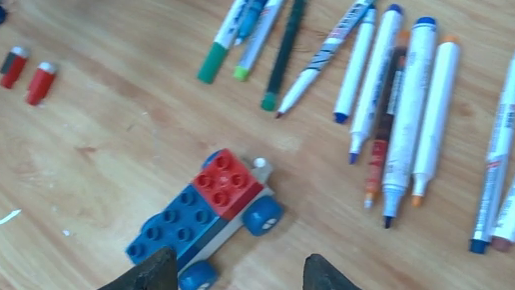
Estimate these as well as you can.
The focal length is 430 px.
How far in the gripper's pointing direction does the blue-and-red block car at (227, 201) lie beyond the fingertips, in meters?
Still 0.089 meters.
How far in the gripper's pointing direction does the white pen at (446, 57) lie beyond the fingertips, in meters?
Still 0.164 meters.
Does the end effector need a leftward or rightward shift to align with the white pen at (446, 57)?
The white pen at (446, 57)? right.
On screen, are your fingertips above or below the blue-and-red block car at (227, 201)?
The fingertips appear below the blue-and-red block car at (227, 201) in the 2D image.
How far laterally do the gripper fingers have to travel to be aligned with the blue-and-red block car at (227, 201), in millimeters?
That's 12 millimeters to the left.
